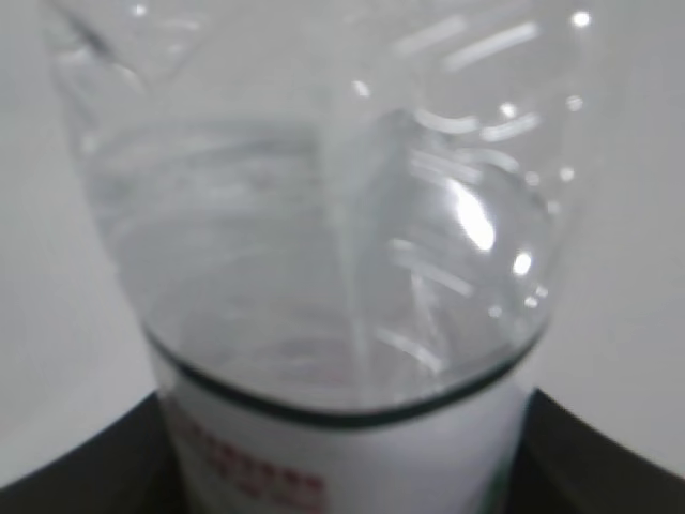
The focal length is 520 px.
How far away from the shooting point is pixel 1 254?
0.24 meters

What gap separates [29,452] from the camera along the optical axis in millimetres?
257

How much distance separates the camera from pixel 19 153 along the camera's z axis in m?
0.26

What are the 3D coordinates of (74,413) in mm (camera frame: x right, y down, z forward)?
(-148, 96, 290)

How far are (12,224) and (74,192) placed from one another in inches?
1.97

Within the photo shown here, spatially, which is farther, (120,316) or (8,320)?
(120,316)

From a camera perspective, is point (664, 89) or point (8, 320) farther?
point (664, 89)

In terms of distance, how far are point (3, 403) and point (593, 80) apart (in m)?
0.40

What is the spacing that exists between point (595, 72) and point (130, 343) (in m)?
0.36

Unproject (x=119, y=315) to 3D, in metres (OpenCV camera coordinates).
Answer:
(-0.143, 0.049, 0.335)

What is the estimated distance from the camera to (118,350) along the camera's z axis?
0.33 meters

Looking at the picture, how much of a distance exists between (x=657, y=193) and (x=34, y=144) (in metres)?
0.37

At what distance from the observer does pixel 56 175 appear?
0.933 ft

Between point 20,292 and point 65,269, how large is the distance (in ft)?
0.11

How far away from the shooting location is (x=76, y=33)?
11.86 inches

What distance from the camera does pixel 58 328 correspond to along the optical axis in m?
0.28

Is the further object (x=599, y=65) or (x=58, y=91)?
(x=599, y=65)

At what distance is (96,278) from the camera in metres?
0.31

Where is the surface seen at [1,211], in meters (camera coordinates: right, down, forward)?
(-0.159, -0.012, 0.246)

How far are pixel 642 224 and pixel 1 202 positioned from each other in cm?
36.1

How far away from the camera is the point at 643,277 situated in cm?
33.9
